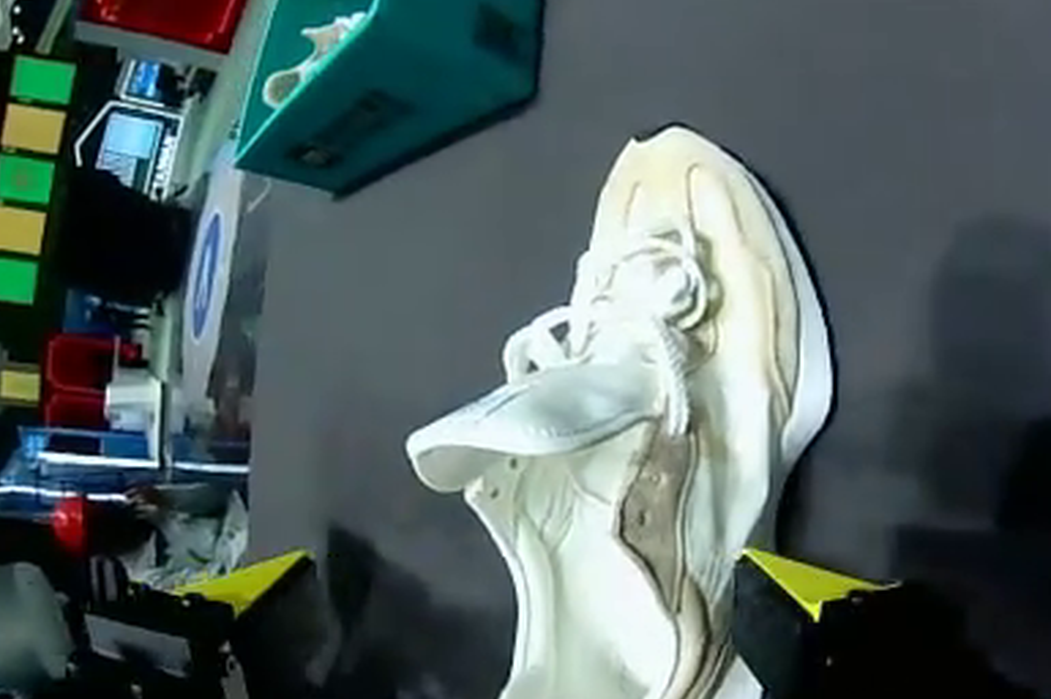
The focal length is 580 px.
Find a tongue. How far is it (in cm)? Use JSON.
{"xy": [558, 410], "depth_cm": 16.3}
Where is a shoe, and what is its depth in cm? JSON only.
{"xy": [651, 424], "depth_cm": 18.3}
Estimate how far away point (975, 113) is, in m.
0.179
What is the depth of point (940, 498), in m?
0.186
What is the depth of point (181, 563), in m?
1.620
